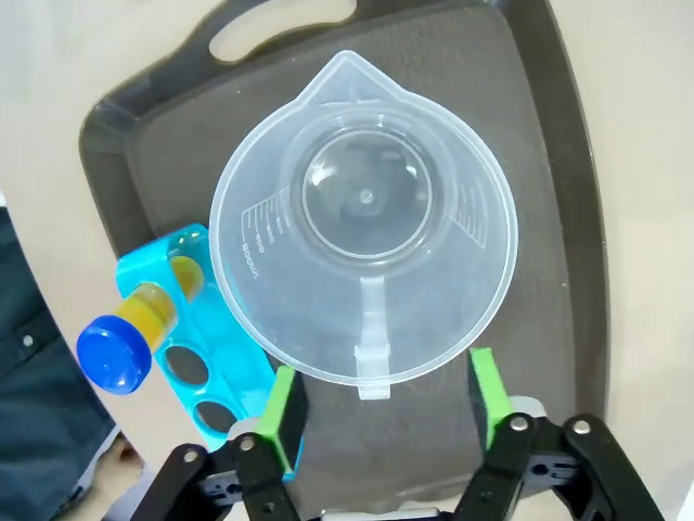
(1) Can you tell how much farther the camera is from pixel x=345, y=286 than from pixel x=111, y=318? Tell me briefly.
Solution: Pixel x=345, y=286 is 2.3 in farther back.
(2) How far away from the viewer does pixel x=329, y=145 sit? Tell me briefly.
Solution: Depth: 8.4 in.
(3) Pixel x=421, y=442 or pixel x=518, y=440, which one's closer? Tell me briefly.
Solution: Closer: pixel x=518, y=440
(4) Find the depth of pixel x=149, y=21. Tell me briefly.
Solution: 7.7 in or so.
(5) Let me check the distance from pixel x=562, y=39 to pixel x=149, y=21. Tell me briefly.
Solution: My estimate is 9.8 in.
